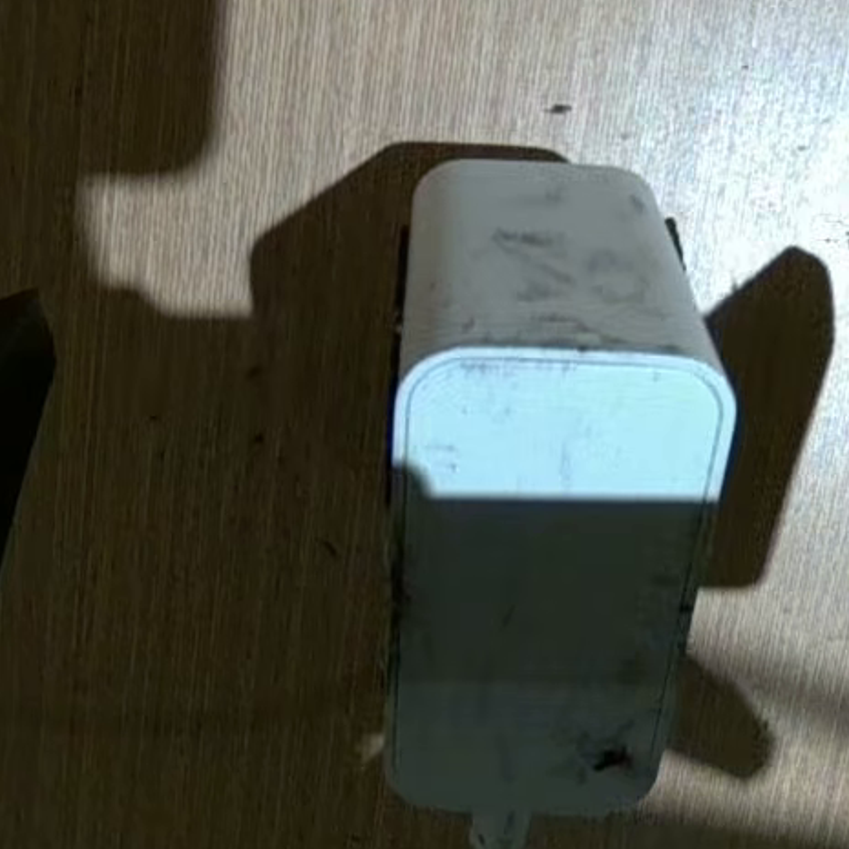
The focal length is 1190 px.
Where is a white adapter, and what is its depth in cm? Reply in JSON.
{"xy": [559, 393], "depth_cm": 9.5}
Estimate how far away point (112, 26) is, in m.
0.145
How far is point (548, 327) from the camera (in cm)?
9.6
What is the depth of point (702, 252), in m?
0.150
